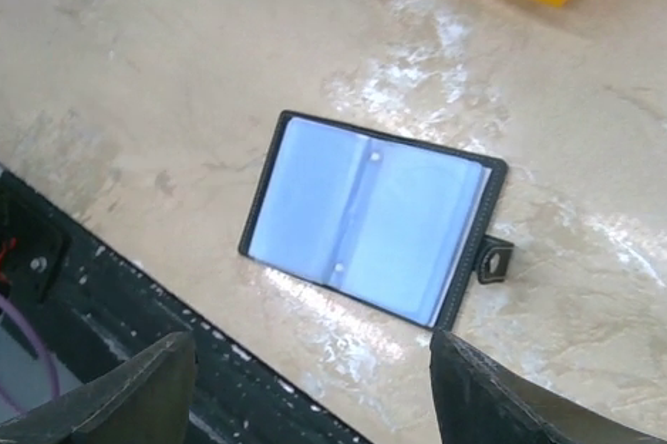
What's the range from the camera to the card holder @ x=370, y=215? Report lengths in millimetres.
340

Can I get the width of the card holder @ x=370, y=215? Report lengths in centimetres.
9.9

